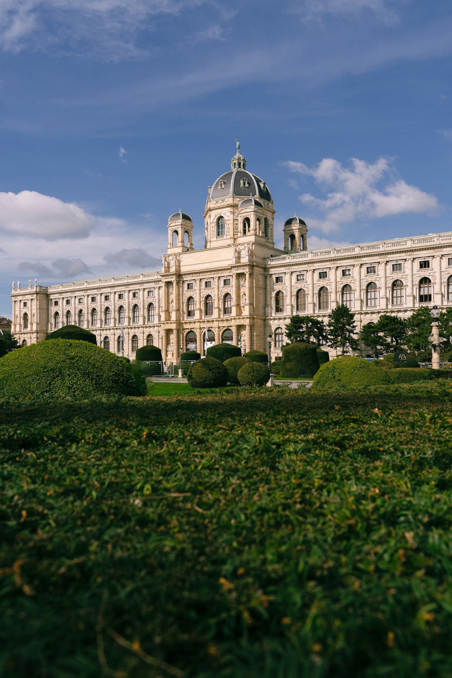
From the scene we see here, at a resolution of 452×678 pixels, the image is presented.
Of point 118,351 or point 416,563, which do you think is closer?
point 416,563

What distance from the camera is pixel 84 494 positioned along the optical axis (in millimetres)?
3686

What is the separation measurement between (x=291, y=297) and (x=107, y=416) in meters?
50.7

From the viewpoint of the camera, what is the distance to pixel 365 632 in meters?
2.08

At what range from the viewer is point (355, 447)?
502 cm

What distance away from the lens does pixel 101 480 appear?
399 centimetres

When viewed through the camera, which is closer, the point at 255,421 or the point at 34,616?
the point at 34,616

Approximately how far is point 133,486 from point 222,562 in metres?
1.40

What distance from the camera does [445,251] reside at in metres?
46.8

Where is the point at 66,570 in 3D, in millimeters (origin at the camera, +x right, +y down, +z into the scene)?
(-790, 1146, 2500)

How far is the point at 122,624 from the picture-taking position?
6.92 feet

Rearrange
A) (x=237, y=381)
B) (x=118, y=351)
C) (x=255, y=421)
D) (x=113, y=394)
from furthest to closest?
(x=118, y=351) → (x=237, y=381) → (x=113, y=394) → (x=255, y=421)

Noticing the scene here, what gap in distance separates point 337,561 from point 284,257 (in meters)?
55.4

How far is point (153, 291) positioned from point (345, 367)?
53509 mm

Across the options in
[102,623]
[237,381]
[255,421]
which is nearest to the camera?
[102,623]

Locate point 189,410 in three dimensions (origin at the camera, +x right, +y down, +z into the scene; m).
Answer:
(-0.53, 1.02, 7.22)

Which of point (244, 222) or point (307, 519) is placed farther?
point (244, 222)

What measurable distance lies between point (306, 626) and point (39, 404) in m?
6.95

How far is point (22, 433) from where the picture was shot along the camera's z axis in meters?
5.40

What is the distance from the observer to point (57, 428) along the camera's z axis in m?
5.64

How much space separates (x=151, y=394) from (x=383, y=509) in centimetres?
1595

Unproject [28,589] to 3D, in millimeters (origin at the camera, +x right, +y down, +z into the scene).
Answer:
(-900, 1140, 2299)

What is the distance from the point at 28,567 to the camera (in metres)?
2.50
